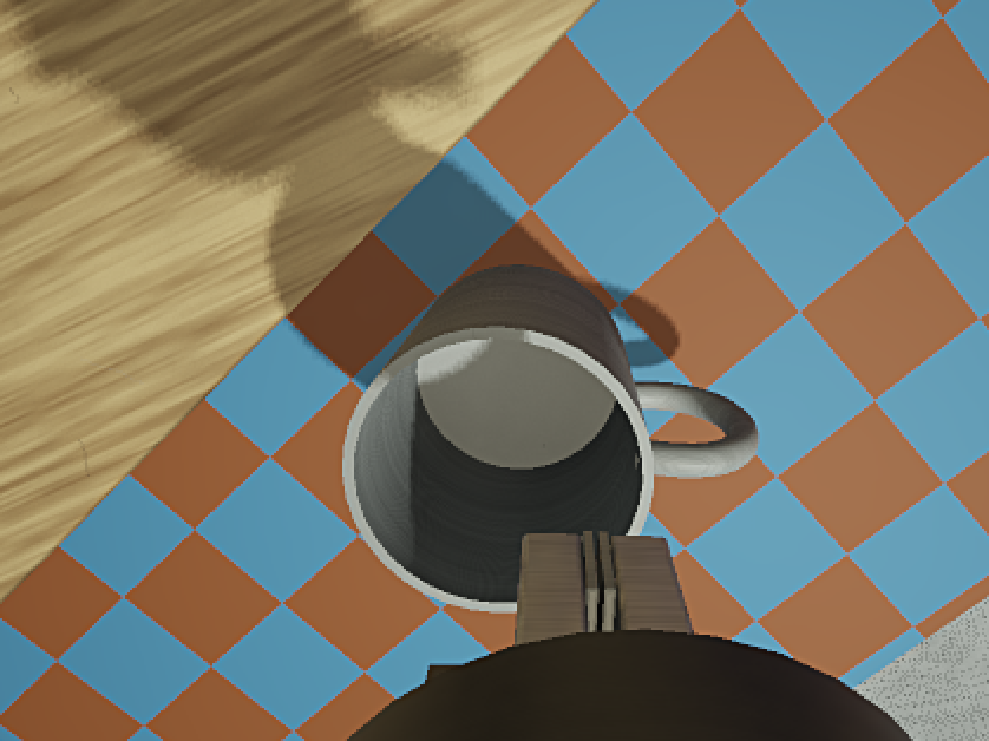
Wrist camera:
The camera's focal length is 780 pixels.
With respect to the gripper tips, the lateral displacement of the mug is 0.9in to the left.
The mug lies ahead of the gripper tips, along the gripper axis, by 5.9in.
